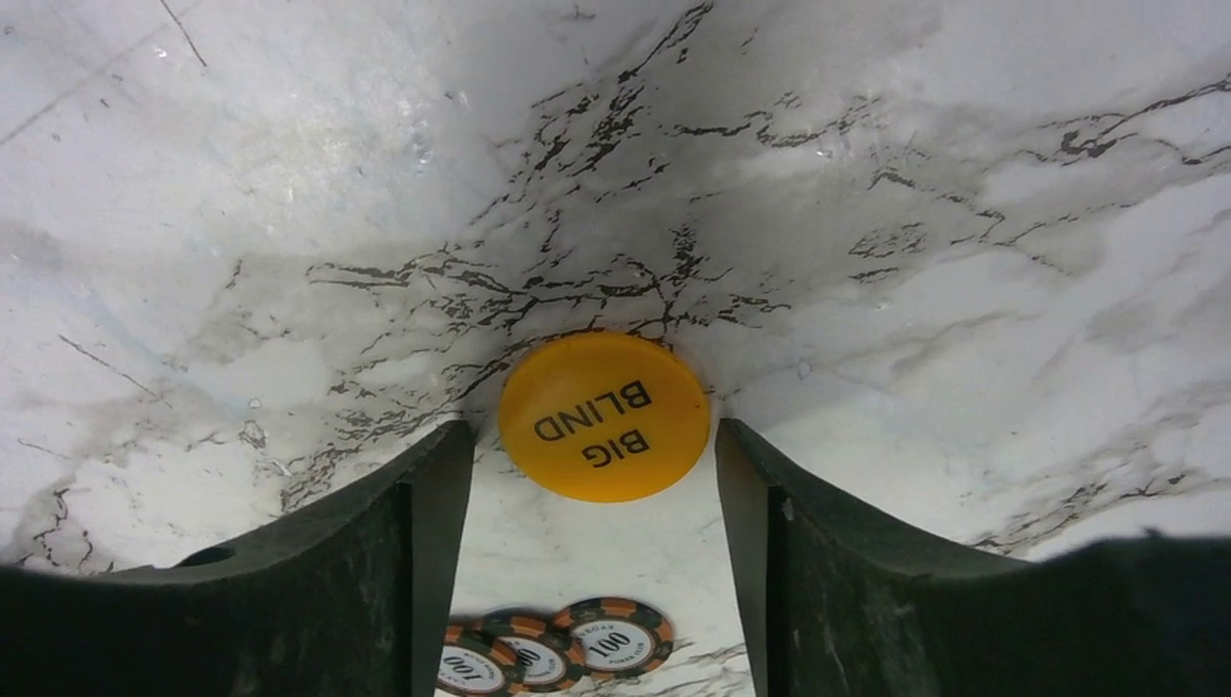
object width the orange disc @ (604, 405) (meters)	0.05
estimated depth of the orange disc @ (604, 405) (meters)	0.14
